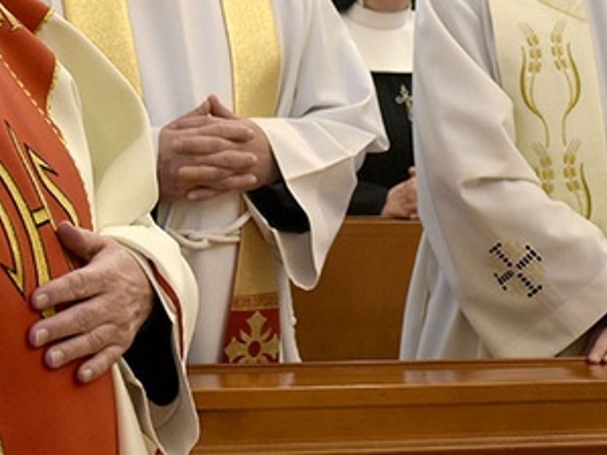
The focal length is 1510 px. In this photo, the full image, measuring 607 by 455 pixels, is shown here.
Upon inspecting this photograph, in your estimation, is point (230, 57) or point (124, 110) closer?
point (124, 110)

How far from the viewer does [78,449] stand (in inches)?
75.9

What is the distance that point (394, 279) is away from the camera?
4.72m

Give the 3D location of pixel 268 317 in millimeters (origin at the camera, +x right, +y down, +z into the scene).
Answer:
(-76, 203, 3456)

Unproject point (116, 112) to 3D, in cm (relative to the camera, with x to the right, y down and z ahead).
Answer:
(-28, -17, 228)

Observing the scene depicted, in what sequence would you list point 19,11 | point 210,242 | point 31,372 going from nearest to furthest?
point 31,372 < point 19,11 < point 210,242

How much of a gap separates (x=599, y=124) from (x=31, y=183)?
185 centimetres

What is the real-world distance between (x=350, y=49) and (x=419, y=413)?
115 centimetres

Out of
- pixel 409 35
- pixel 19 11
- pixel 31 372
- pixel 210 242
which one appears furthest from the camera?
pixel 409 35

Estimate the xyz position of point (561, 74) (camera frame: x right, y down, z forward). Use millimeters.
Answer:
(599, -356, 3478)

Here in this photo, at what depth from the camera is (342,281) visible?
4.71m

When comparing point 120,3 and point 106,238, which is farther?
point 120,3

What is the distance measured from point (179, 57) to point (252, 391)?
100 cm

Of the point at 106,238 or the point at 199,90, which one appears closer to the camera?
the point at 106,238

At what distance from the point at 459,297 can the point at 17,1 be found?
1.53 meters

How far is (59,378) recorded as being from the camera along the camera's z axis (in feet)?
6.23

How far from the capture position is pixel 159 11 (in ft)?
11.3

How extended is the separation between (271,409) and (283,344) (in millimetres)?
799

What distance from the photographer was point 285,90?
3.53m

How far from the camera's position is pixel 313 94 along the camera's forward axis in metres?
3.51

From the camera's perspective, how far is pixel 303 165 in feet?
10.6

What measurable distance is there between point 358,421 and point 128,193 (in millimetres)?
730

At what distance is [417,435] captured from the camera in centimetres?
274
